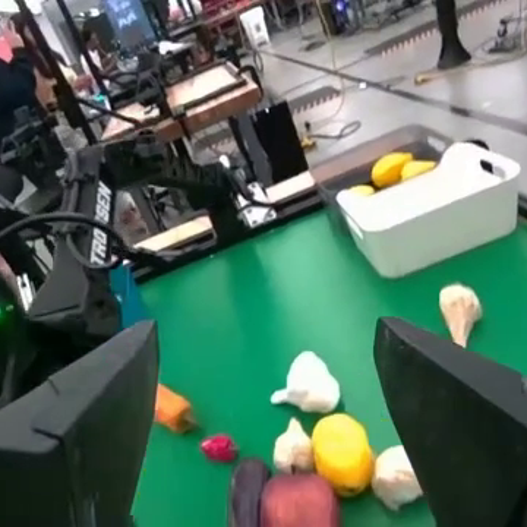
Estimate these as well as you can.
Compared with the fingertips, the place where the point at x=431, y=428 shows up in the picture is lower.
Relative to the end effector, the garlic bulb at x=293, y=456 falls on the right.
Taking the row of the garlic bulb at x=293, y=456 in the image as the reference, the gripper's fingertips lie above it.
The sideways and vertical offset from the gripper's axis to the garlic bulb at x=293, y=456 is 0.058 m right and 0.252 m down.
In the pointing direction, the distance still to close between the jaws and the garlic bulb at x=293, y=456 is 0.235 m.
